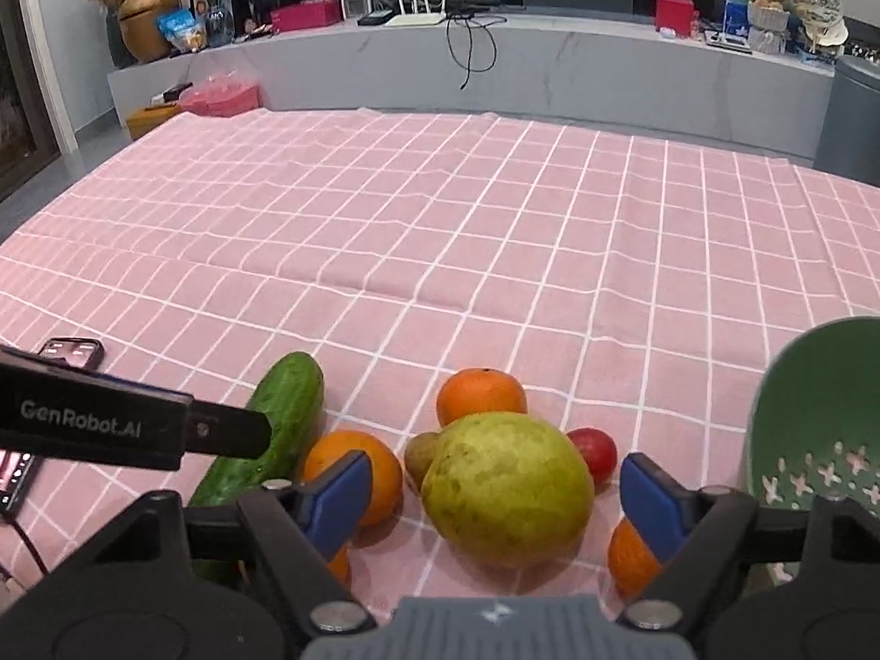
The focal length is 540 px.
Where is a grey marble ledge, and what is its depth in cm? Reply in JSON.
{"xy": [576, 60], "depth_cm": 150.3}
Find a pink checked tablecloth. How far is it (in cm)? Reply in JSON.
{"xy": [506, 253], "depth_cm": 38.7}
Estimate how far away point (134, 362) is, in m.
0.315
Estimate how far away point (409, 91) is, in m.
1.695
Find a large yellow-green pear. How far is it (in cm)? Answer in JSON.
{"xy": [508, 489], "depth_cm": 18.6}
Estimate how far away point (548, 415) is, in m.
0.279
